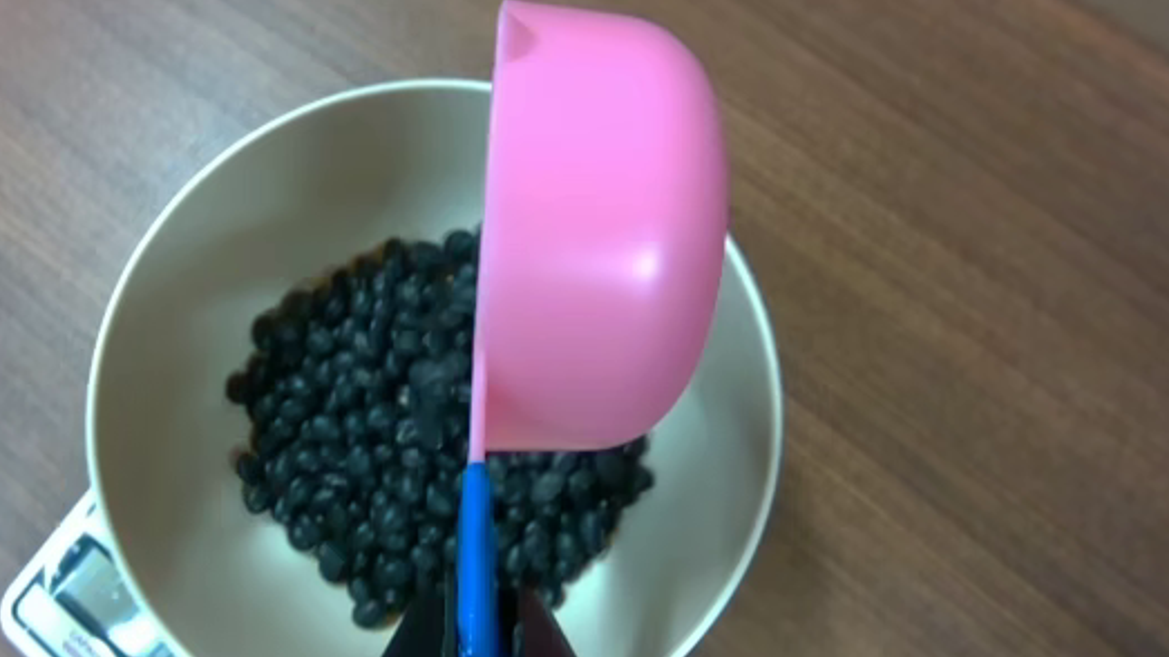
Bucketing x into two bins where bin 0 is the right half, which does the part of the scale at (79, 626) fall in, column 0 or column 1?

column 1

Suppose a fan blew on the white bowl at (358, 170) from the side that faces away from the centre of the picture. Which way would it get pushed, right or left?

right

